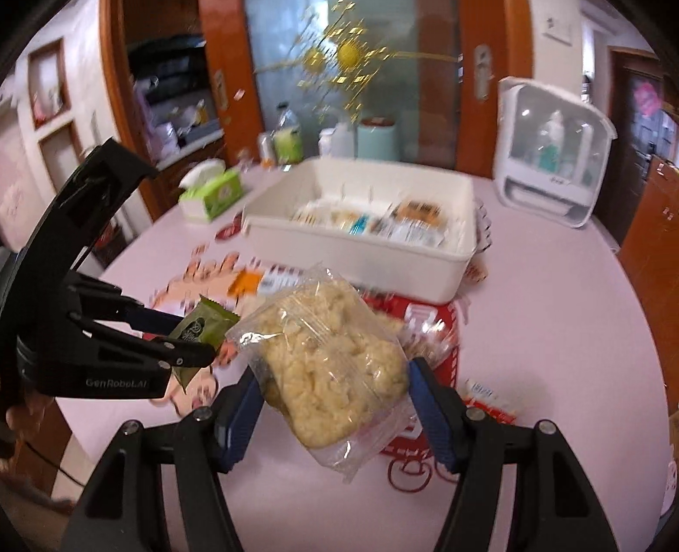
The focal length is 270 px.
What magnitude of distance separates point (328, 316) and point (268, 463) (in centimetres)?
18.2

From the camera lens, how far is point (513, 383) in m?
0.224

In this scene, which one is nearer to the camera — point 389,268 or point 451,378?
point 451,378

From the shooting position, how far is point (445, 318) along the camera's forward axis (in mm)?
299

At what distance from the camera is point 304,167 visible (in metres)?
0.480

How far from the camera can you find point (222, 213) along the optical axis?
0.553 meters

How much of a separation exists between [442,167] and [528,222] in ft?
1.051

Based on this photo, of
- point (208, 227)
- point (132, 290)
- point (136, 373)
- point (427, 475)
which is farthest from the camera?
point (208, 227)

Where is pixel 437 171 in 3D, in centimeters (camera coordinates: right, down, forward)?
(17.1, -18.5, 41.8)

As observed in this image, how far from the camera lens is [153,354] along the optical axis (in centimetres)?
11.5

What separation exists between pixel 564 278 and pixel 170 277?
2.239 feet

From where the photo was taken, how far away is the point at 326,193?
1.768ft

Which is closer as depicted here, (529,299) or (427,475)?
(427,475)

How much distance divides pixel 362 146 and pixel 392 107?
171mm

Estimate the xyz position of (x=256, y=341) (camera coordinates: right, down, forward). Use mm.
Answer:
(-36, 28, 109)

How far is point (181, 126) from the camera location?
1.309 meters

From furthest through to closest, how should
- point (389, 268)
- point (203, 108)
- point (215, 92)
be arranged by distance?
point (203, 108) → point (215, 92) → point (389, 268)

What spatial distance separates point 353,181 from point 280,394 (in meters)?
0.467

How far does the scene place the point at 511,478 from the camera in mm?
150

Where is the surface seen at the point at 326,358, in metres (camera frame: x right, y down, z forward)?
(-0.005, 0.033, 0.102)

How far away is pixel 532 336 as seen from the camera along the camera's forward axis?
0.859ft

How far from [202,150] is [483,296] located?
1.766m

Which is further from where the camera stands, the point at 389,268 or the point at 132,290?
the point at 132,290
